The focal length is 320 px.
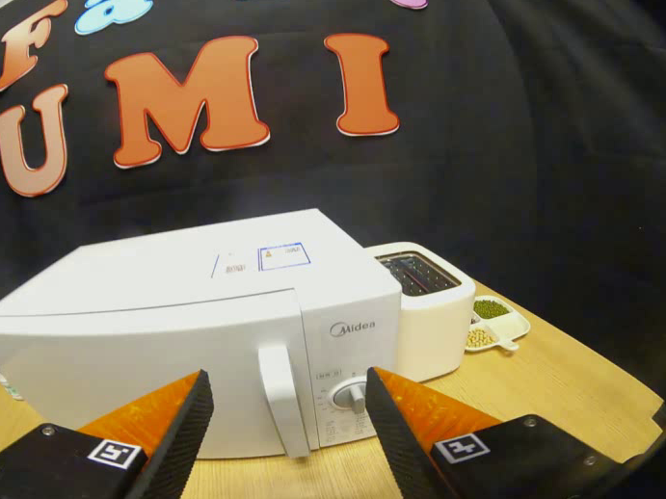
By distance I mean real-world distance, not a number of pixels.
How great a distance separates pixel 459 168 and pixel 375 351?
2.184 feet

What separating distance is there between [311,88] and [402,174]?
0.30m

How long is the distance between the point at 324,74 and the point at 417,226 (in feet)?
1.52

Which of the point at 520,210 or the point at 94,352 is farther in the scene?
the point at 520,210

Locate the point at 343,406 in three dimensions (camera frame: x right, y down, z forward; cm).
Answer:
(1.5, 15.9, 24.9)

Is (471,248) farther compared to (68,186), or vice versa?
(471,248)

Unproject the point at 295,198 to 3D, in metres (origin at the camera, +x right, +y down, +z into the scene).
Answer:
(-0.080, -0.126, 0.673)

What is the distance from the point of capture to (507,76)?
67.6cm

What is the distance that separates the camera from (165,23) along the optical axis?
0.45m

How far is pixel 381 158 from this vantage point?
68.4 cm

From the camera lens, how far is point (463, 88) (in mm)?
663

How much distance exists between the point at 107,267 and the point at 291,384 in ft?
0.79

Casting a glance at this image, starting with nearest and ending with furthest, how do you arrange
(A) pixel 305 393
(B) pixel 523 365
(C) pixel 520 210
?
(A) pixel 305 393, (B) pixel 523 365, (C) pixel 520 210

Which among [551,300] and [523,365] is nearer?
[523,365]

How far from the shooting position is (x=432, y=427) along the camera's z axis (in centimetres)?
9.1

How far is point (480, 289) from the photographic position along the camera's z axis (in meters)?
0.57

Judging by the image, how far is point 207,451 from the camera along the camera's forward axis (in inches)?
9.66

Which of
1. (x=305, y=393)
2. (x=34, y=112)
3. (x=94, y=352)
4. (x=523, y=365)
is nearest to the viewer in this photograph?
(x=94, y=352)

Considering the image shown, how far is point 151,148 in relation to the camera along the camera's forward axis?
0.56m

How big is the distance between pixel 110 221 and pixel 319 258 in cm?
59.6

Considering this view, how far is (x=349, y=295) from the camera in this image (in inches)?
8.08

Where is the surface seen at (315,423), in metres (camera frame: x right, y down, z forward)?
(-0.010, 0.187, 0.254)

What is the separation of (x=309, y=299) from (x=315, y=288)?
14mm
